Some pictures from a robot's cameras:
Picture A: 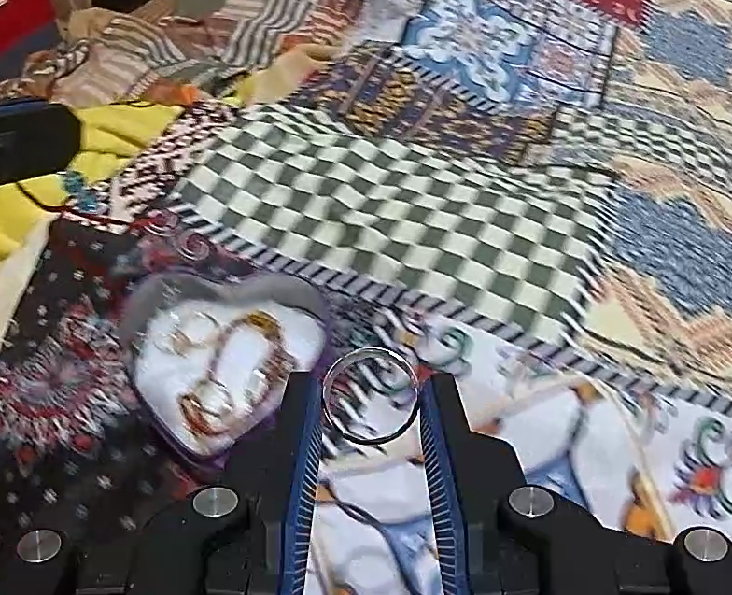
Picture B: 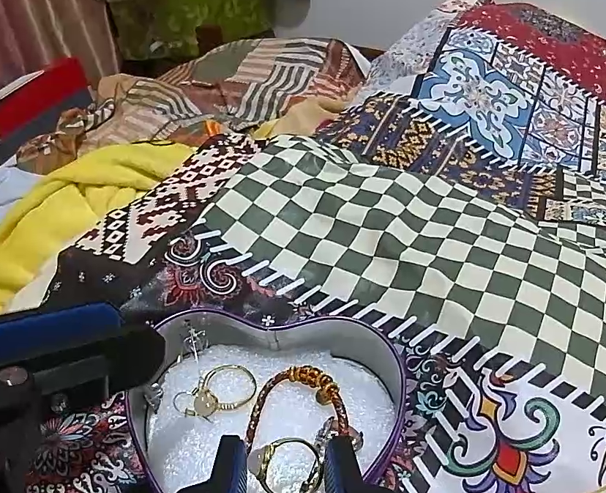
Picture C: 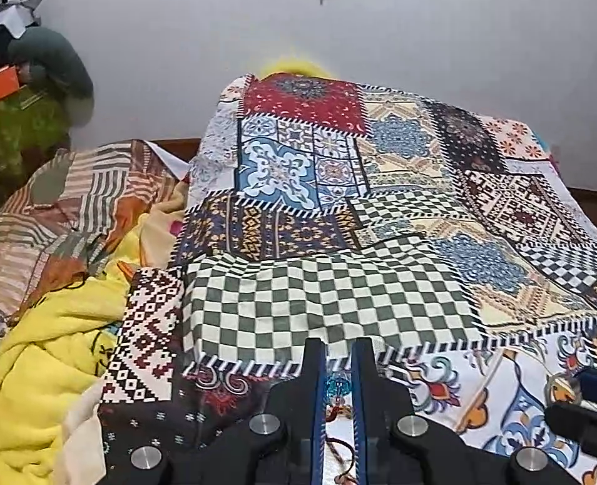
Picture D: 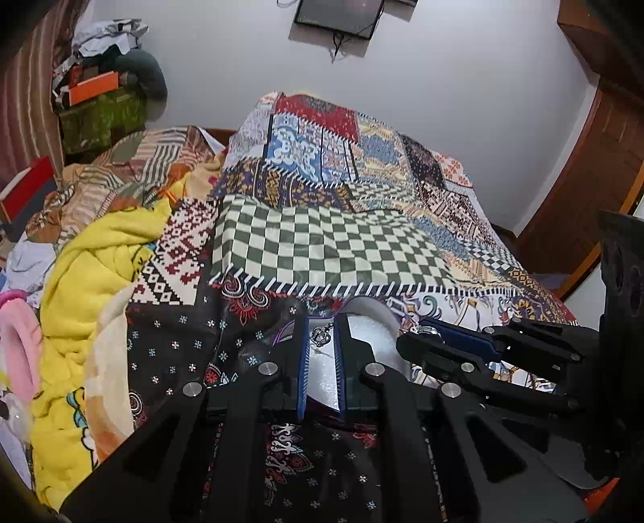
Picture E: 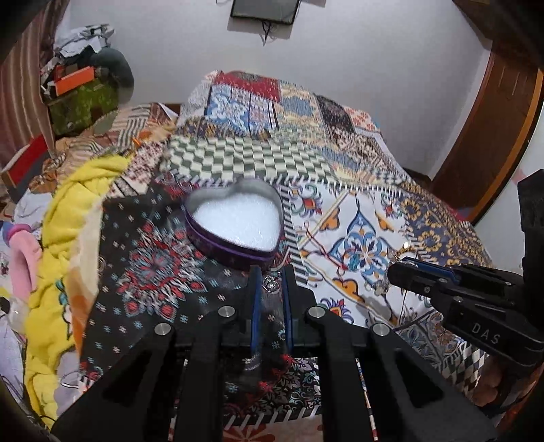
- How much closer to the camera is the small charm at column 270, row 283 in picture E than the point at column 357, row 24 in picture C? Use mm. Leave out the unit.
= 1070
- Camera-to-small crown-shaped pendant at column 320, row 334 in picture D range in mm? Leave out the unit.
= 172
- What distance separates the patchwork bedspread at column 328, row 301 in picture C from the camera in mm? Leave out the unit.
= 332
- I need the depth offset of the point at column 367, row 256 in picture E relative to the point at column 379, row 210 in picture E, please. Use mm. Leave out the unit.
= -38
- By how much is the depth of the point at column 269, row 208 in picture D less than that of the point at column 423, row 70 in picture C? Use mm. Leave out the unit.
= 1102
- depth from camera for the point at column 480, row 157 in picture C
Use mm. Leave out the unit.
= 688
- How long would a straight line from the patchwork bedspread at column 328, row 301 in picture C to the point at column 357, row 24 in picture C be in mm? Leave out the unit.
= 1276
